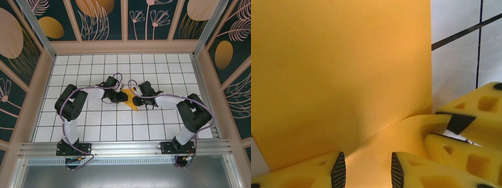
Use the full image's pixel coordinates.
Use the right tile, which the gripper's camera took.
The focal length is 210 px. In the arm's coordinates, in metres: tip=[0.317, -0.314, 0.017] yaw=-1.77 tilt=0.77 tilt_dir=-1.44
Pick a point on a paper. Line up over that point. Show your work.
Paper: at (328, 34)
Where the gripper would land: (356, 154)
Offset right in the picture: about -0.013 m
Offset up in the picture: about 0.054 m
Picture right, in the arm's axes = (cos(yaw), sin(yaw)) = (cos(-1.77), sin(-1.77)) = (-0.198, -0.980)
Picture up, in the arm's axes = (-sin(yaw), cos(yaw)) = (0.980, -0.198)
Move = offset right * picture right + offset up * picture up = -0.013 * (-0.198, -0.980) + 0.054 * (0.980, -0.198) = (0.055, 0.002) m
New position = tip + move = (0.317, -0.314) + (0.055, 0.002) = (0.372, -0.312) m
Distance to move = sqrt(0.055^2 + 0.002^2) = 0.055 m
Already lined up (within 0.02 m)? 0.055 >= 0.02, so no
